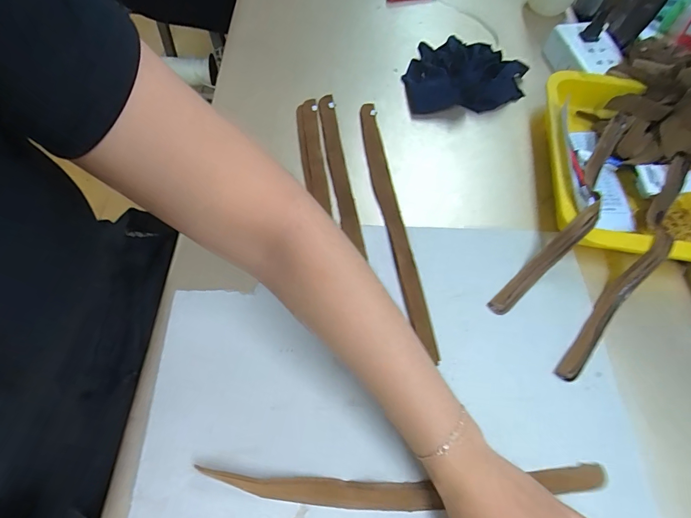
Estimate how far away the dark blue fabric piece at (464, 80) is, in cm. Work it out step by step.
Edge pixels: (401, 76), (527, 71)
Physical size ≈ 16.5 cm
Size in pixels = √((527 - 401)² + (76 - 71)²) = 126 px
Focal length ≈ 380 px
Depth = focal length · physical size / size in pixels = 380 · 16.5 / 126 = 49.8 cm
